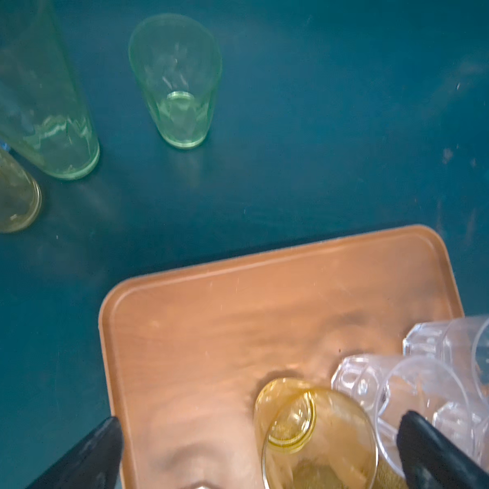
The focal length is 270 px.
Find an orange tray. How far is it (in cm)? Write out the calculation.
Location: (206, 330)
Opposite edges: (110, 399), (401, 344)
Size in the image = sqrt((401 - 110)**2 + (399 - 344)**2) = 296 px
Real size ~ 30.1 cm
Distance from the camera = focal length * real size / size in the image = 270 * 30.1 / 296 = 27.5 cm
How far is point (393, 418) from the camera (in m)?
0.29
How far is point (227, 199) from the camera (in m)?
0.29
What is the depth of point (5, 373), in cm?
23.3
